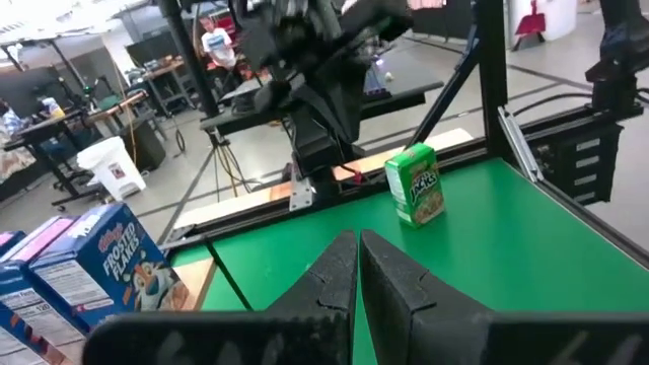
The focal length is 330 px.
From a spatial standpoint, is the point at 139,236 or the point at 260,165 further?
the point at 260,165

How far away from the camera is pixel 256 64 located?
1.018ft

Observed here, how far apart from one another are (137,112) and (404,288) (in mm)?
5278

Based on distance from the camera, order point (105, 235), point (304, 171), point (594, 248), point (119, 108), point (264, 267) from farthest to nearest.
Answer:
1. point (119, 108)
2. point (304, 171)
3. point (264, 267)
4. point (594, 248)
5. point (105, 235)

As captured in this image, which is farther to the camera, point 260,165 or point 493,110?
point 260,165

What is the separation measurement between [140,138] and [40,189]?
2.114 meters

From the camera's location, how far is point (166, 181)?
3.567 metres

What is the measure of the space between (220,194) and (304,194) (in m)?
2.354

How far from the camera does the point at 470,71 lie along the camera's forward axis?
596 millimetres

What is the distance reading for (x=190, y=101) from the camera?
206.04 inches

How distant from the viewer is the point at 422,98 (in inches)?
41.19

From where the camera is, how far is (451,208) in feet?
1.894

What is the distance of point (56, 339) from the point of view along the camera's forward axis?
11.26 inches

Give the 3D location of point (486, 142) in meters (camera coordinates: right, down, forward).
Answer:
(0.327, -0.089, 0.673)

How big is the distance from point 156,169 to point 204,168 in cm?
91.9

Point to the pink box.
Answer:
(63, 237)

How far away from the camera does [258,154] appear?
3.451 meters

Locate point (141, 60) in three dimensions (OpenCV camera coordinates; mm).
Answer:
(-2685, -1811, 4703)
